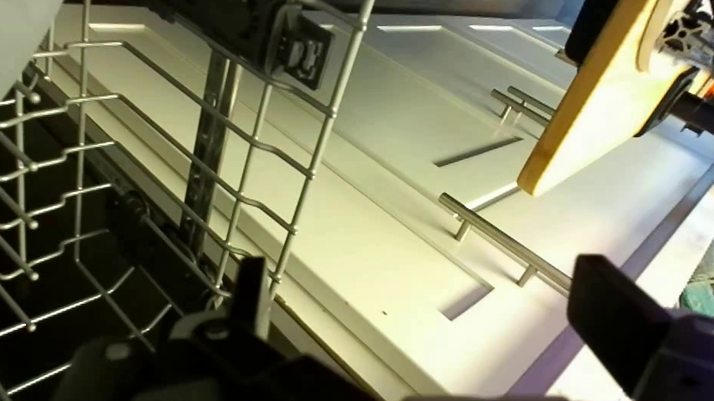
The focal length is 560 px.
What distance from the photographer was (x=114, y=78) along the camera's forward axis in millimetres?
628

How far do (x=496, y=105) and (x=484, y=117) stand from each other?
9.4 centimetres

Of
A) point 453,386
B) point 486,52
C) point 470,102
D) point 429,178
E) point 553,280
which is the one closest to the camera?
point 453,386

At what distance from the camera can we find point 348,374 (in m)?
0.416

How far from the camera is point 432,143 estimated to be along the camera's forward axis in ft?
2.596

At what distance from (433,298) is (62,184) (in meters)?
0.320

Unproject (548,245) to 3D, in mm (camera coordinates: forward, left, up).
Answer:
(665, -220, -52)

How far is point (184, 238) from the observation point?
41.8 centimetres

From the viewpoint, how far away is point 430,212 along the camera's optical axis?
623mm

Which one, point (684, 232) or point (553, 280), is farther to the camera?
point (684, 232)

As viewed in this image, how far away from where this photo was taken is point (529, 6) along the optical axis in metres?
2.023

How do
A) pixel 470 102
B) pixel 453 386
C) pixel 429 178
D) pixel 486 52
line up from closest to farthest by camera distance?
pixel 453 386, pixel 429 178, pixel 470 102, pixel 486 52

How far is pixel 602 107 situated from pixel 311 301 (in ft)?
1.091

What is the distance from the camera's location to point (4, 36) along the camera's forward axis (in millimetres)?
232

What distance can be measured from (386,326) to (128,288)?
217mm

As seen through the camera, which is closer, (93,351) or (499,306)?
(93,351)

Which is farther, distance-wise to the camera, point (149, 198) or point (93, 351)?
point (149, 198)

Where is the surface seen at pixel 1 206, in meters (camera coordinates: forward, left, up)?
(0.383, 0.254, -0.004)

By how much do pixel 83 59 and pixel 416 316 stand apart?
0.317m

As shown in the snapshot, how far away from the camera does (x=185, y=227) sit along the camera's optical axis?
41.4 cm

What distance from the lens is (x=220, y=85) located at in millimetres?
354

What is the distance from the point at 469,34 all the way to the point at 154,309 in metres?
1.256

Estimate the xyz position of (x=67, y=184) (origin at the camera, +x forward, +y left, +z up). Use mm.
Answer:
(427, 228, 12)
